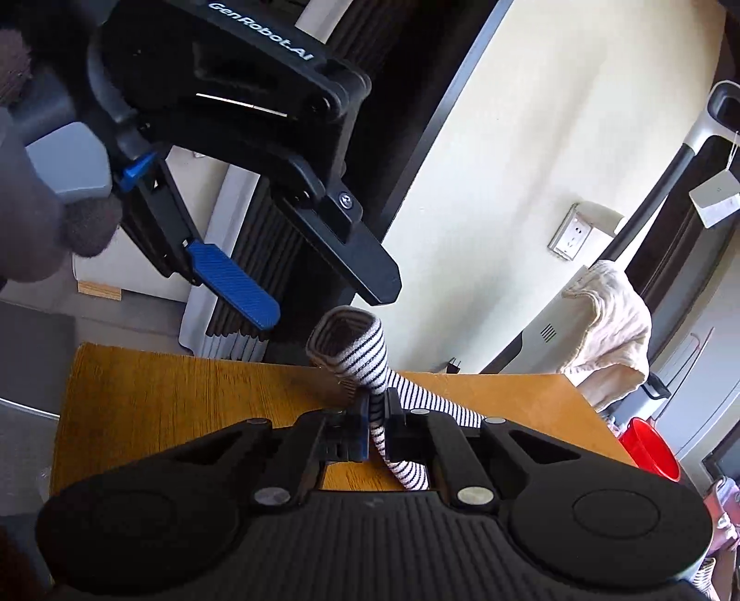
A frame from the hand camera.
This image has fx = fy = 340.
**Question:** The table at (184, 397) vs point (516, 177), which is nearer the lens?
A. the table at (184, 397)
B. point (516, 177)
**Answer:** A

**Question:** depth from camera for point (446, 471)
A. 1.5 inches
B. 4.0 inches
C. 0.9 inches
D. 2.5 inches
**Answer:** D

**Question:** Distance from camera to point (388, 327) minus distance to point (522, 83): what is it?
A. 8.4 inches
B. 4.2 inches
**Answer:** A

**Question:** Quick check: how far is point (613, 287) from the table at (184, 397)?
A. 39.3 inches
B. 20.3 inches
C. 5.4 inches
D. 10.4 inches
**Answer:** B

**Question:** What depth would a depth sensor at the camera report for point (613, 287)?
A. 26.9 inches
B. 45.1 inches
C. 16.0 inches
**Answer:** C

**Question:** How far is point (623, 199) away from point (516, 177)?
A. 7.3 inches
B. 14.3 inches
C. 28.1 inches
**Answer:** B

